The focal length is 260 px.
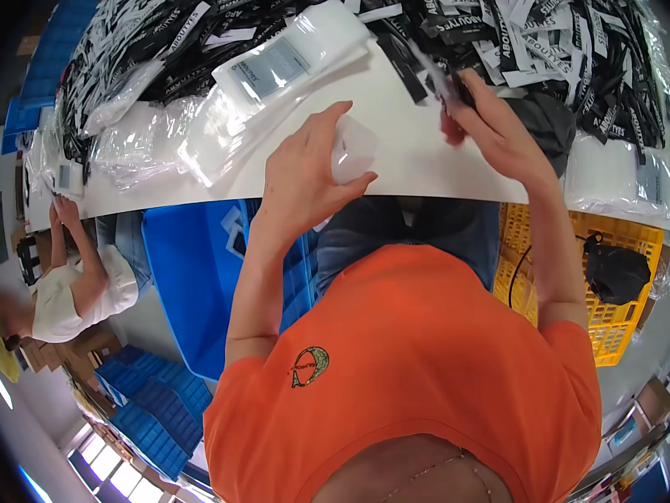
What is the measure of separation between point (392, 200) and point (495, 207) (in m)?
0.229

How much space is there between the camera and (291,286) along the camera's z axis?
2.606ft

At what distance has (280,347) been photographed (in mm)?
264

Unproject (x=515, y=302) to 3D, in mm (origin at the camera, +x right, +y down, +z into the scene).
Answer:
(558, 160, 647)

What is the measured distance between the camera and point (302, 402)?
19.2 centimetres

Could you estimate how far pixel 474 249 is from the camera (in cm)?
44.0

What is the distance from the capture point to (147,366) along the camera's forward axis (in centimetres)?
167.5

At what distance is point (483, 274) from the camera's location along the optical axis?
45.4cm

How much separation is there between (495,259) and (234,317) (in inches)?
19.96

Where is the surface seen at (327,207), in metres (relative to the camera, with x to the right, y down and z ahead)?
(-0.008, -0.044, 0.259)

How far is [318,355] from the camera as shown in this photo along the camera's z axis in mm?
231

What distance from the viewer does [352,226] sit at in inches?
21.39

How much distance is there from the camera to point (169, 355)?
5.889 feet

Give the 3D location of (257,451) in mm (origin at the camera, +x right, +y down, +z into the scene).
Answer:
(-69, 167, 161)
